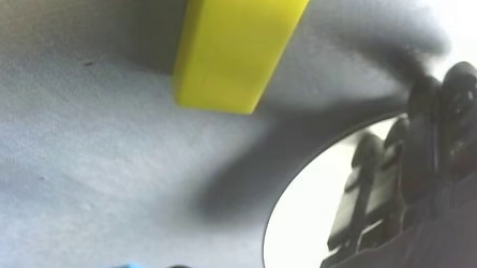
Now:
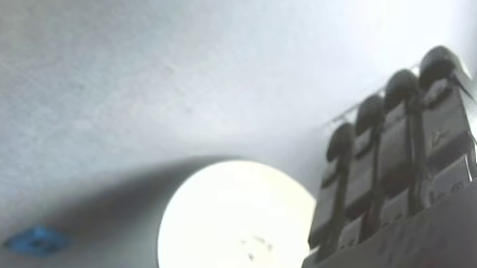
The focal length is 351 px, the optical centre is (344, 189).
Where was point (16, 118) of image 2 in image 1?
[186, 187]
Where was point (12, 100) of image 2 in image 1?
[194, 174]
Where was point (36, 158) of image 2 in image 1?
[177, 216]
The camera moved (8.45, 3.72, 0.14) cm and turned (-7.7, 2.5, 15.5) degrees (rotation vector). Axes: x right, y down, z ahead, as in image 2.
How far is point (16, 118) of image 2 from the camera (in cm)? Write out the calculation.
In image 1: (186, 187)
Lens distortion: too large to triangulate
Depth ≈ 19.2 cm
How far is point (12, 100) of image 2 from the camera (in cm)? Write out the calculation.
In image 1: (194, 174)
Lens distortion: too large to triangulate
Depth ≈ 18.2 cm
